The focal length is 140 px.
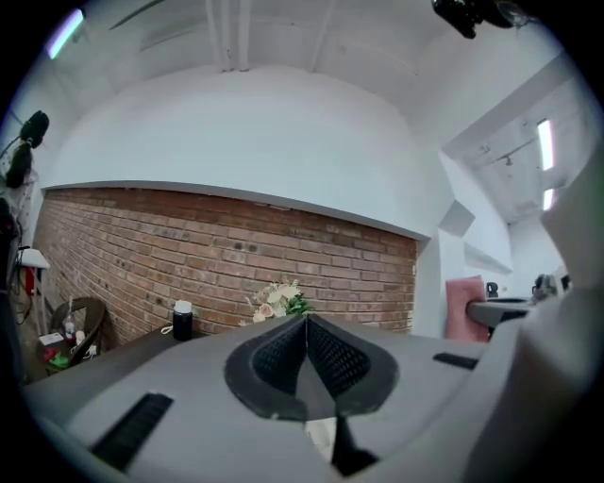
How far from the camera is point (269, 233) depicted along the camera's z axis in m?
0.687

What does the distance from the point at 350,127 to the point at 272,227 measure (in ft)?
2.836

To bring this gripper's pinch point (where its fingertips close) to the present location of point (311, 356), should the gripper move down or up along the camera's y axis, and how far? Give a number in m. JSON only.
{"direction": "down", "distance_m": 0.035}

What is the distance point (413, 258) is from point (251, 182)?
3.651ft

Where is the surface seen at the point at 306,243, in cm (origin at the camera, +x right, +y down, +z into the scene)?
(0.9, 0.9, 71.6)

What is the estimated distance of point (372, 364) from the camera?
4.5 centimetres

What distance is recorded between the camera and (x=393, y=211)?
71.7 centimetres

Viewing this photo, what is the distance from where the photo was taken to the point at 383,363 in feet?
0.145

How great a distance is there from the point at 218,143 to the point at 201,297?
768 mm

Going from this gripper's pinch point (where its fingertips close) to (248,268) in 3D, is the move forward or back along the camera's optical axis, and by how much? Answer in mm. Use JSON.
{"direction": "forward", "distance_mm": 526}

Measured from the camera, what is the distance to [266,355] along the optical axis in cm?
6.2

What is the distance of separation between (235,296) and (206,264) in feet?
0.683

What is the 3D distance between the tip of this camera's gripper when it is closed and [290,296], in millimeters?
340

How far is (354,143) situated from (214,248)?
0.998 metres

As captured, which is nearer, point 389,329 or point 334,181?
point 334,181

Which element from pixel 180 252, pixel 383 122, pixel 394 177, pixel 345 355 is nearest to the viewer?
pixel 345 355

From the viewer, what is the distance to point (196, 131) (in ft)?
1.846

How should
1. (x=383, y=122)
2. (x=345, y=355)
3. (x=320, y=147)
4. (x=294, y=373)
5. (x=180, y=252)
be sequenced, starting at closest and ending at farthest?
(x=345, y=355) < (x=294, y=373) < (x=180, y=252) < (x=320, y=147) < (x=383, y=122)

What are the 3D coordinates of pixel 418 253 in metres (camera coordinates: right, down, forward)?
(0.815, 0.081, 0.856)

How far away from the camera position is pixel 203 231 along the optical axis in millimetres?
618

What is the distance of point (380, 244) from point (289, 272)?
576 mm

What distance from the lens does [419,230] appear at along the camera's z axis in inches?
29.35

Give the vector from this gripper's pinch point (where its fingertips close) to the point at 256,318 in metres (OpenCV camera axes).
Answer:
(-0.153, 0.178, 0.276)

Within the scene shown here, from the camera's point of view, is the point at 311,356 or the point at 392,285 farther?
the point at 392,285

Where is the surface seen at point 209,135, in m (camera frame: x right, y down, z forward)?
(-0.511, -0.578, 0.575)

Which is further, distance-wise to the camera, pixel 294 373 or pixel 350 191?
pixel 350 191

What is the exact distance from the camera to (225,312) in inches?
22.45
